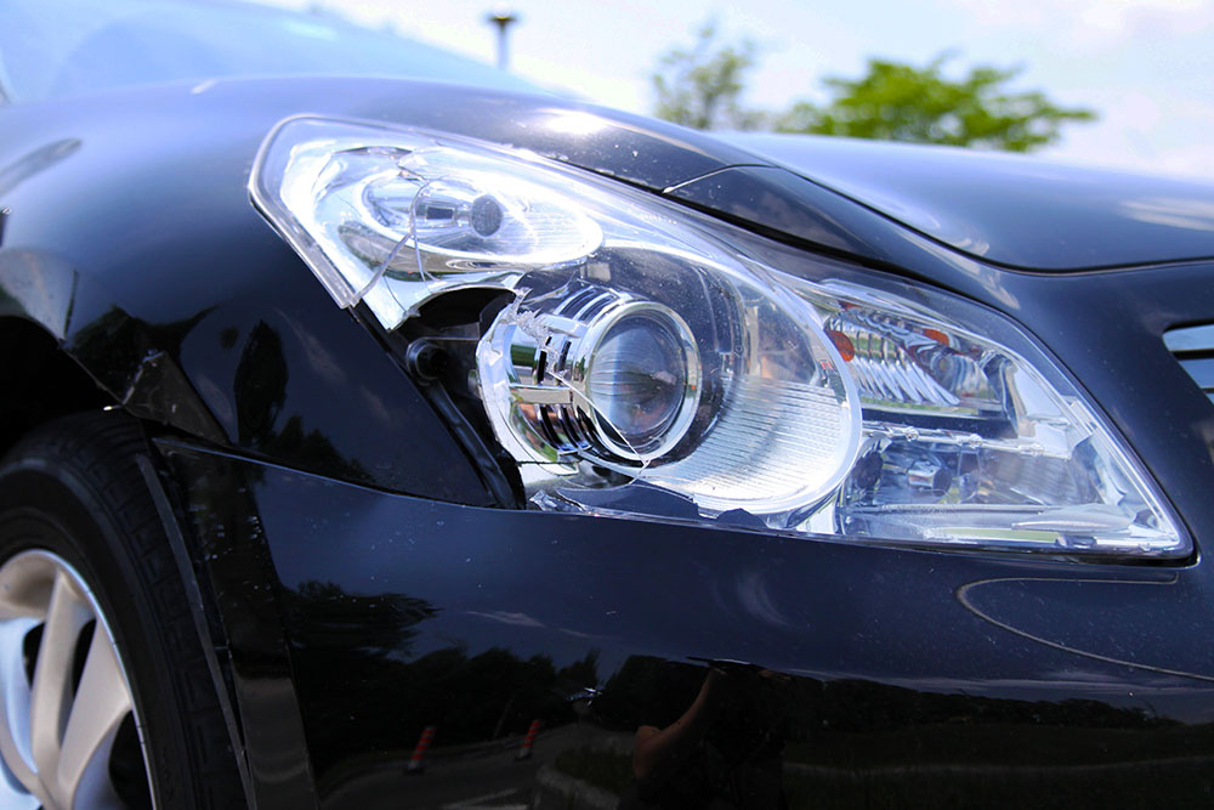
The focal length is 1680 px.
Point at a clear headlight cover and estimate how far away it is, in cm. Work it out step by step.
Pixel: (709, 358)
Opposite edges: (250, 183), (1190, 548)
Size in the image = sqrt((1190 - 250)^2 + (548 - 183)^2) = 1008 px
True size ≈ 62.0 cm
Depth = focal length * true size / size in the image = 1680 * 62.0 / 1008 = 103.3 cm
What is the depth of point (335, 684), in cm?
101.4
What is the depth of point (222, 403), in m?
1.03
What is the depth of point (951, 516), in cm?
102.2
